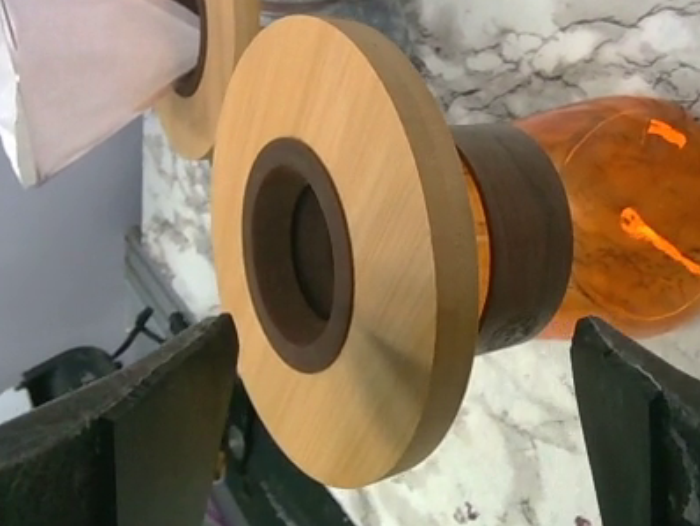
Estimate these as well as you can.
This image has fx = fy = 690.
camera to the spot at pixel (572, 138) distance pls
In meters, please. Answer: About 0.263 m
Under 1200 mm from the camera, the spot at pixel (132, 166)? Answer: Yes
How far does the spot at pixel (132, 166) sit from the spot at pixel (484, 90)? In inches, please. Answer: About 25.1 in
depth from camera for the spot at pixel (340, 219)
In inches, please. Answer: About 6.2 in
